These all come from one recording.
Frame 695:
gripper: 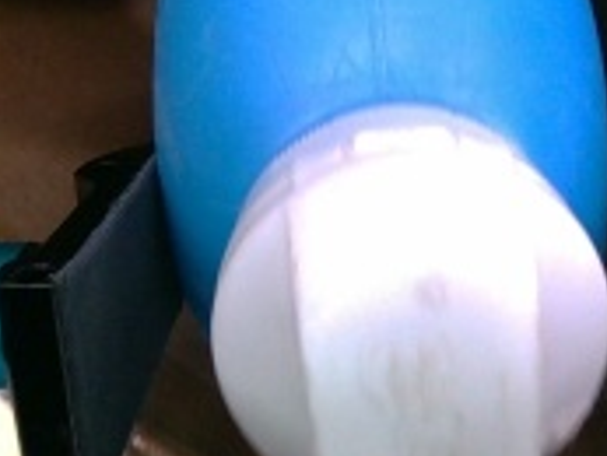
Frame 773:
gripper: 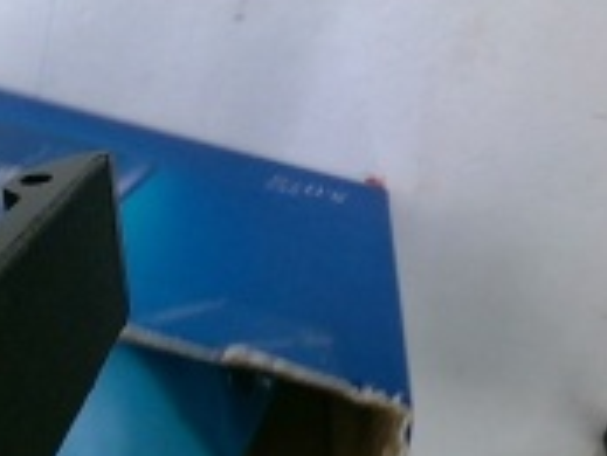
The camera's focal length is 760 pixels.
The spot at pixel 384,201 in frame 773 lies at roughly 0.320 meters from the camera.
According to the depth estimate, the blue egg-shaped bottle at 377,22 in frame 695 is 0.068 meters from the camera.
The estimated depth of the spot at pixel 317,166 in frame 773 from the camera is 0.337 meters.
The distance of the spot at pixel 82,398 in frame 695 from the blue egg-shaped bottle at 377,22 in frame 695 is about 0.044 meters.
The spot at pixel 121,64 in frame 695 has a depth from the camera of 0.188 meters.
